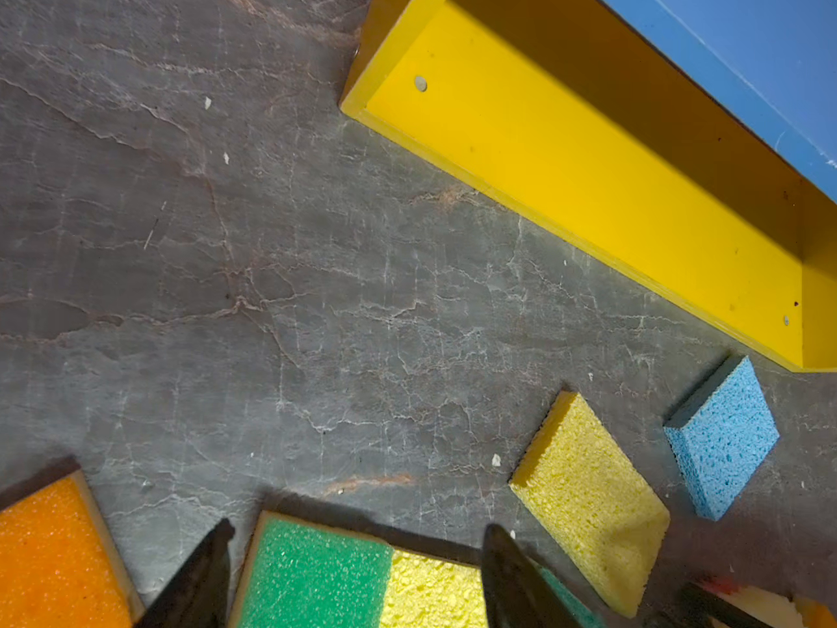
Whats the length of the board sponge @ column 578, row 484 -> around 0.124 m
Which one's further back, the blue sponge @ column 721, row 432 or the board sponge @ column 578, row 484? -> the blue sponge
